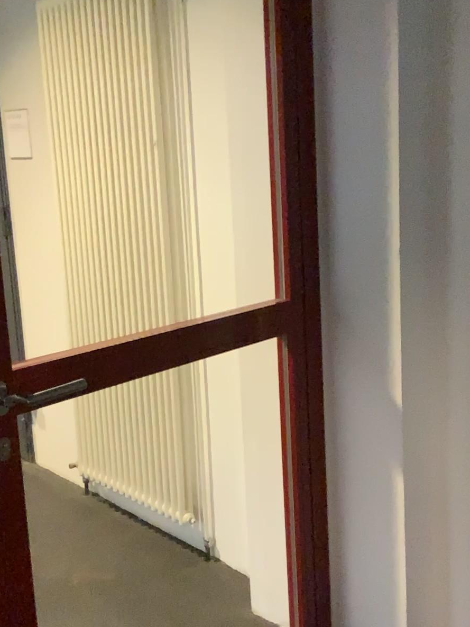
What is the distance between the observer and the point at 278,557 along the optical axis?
2619 millimetres

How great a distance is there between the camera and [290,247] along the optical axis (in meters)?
2.34

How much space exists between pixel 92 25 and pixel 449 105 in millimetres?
1490

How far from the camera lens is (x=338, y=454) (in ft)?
7.75

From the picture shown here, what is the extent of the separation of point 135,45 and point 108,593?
1880 millimetres

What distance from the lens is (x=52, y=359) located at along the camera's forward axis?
176cm

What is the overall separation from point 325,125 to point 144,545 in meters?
1.86

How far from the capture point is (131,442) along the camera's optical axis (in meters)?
3.31

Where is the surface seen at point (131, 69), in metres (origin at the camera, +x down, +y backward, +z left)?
(-0.84, -2.90, 0.35)

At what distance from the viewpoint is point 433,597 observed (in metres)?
2.45

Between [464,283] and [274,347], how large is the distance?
55 centimetres

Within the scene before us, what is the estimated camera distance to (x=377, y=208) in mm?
2161

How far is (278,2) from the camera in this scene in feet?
7.07

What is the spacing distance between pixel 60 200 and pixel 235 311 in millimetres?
1435

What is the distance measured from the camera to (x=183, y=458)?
3.16 meters

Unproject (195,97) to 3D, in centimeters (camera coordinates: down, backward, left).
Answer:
(-72, -281, 13)

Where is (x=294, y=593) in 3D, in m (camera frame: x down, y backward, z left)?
(0.83, -2.51, -0.18)
